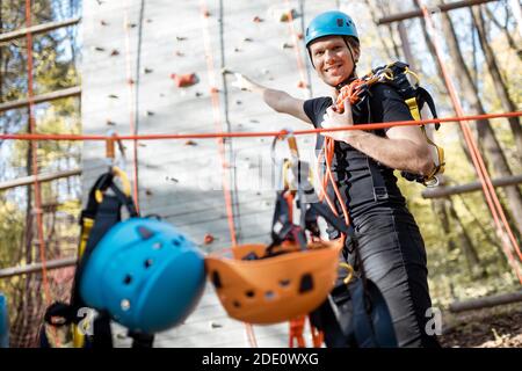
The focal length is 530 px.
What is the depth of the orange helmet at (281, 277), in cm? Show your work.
Edges: (206, 271), (338, 266)
Actual size ≈ 26.4 cm
Size in the image = √((338 - 206)² + (271 - 266)²) = 132 px
Distance from the camera = focal length · actual size / size in the image = 530 · 26.4 / 132 = 106.0 cm
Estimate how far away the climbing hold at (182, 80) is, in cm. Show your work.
Edges: (172, 79), (198, 78)
Actual size ≈ 19.3 cm
Size in the image = √((198 - 172)² + (79 - 78)²) = 26 px
Distance from the camera = focal length · actual size / size in the image = 530 · 19.3 / 26 = 393.4 cm
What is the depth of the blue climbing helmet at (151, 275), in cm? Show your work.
Edges: (95, 246), (197, 304)
Actual size ≈ 23.9 cm
Size in the image = √((197 - 95)² + (304 - 246)²) = 117 px
Distance from the camera = focal length · actual size / size in the image = 530 · 23.9 / 117 = 108.3 cm
